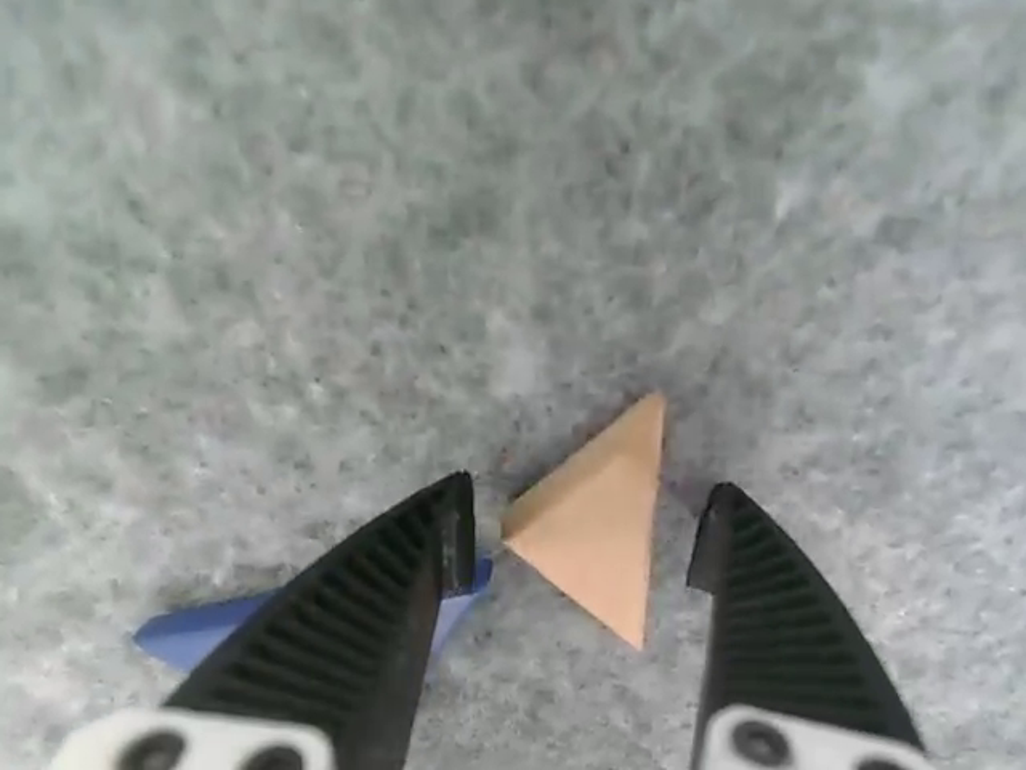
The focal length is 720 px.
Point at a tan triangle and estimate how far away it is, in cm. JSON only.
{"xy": [579, 525], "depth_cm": 11.4}
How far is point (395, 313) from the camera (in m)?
0.113
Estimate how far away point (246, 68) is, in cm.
10.0
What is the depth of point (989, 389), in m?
0.115
